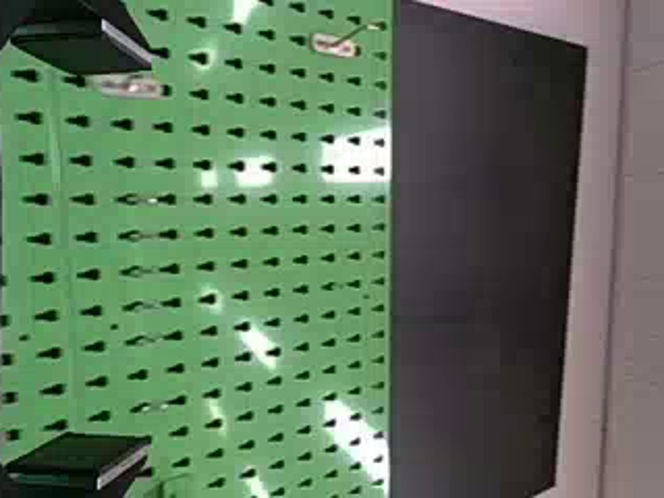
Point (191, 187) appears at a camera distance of 66.3 centimetres.
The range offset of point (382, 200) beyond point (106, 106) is 19.6 centimetres.
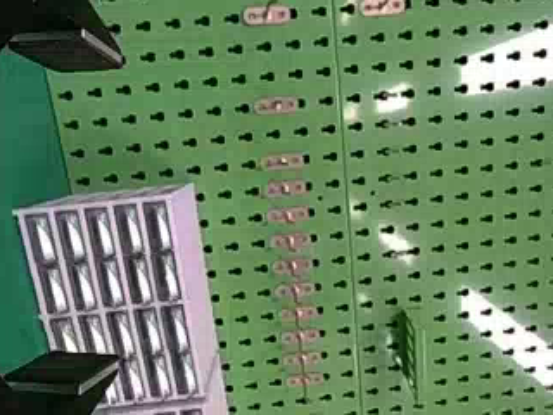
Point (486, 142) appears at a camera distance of 68.5 centimetres.
